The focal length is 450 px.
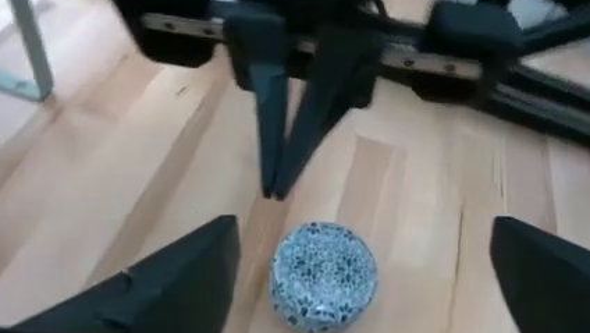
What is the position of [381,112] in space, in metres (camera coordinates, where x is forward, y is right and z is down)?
(0.410, 0.081, -0.050)

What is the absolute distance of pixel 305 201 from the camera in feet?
1.111

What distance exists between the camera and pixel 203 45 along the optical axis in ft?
0.822

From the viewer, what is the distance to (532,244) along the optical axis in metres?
0.086

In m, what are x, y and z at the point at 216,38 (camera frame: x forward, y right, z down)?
(0.237, -0.041, -0.067)

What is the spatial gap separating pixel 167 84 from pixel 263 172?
0.747 ft

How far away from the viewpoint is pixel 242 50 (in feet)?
0.685

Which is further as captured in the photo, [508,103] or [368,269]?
[508,103]

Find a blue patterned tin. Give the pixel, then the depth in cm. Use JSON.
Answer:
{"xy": [323, 276], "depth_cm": 26.2}

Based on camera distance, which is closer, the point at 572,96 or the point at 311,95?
the point at 311,95

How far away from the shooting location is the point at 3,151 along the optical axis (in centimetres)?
32.5

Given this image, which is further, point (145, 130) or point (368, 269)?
point (145, 130)

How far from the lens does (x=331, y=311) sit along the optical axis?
9.90 inches

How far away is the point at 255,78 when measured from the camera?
0.675ft

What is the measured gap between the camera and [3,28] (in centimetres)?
39.5

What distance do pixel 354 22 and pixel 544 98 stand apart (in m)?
0.305

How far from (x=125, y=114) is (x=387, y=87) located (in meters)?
0.236

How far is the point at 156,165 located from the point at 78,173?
0.051 meters
